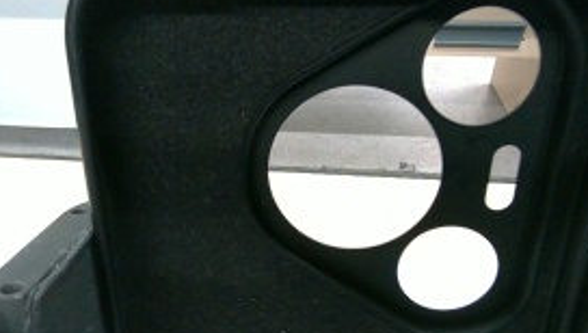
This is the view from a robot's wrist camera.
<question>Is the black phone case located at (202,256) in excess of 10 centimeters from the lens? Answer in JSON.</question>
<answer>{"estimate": false}</answer>
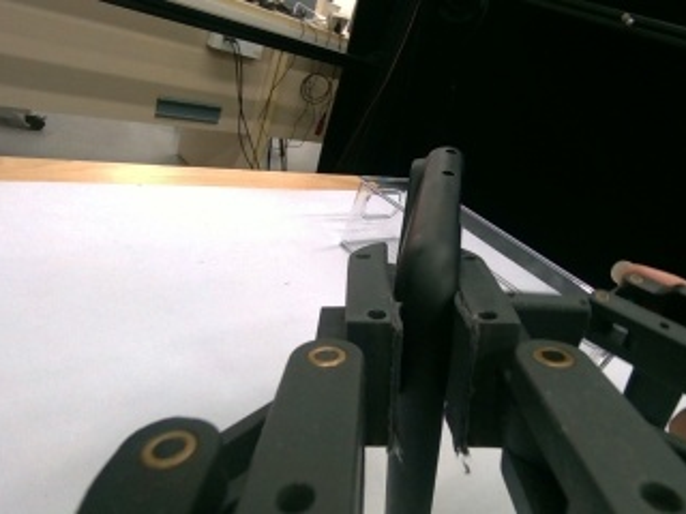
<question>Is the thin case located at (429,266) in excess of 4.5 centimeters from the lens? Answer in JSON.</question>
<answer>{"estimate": true}</answer>
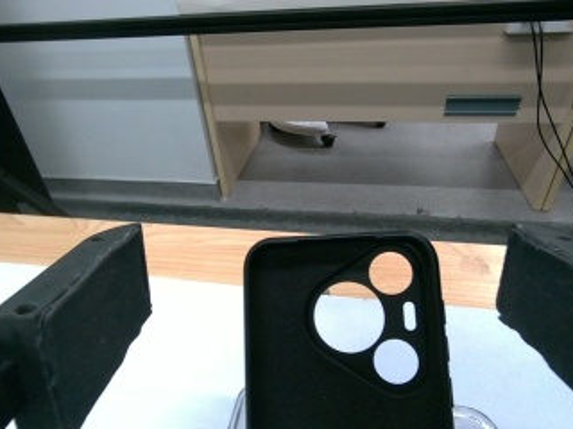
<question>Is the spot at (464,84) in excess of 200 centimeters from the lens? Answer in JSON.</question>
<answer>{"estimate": false}</answer>
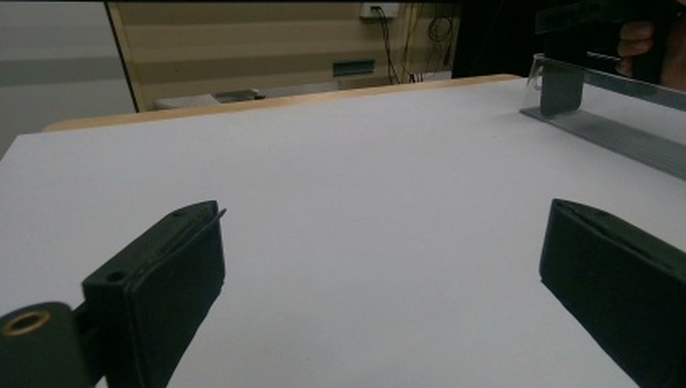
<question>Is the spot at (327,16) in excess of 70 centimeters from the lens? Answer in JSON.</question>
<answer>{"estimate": true}</answer>
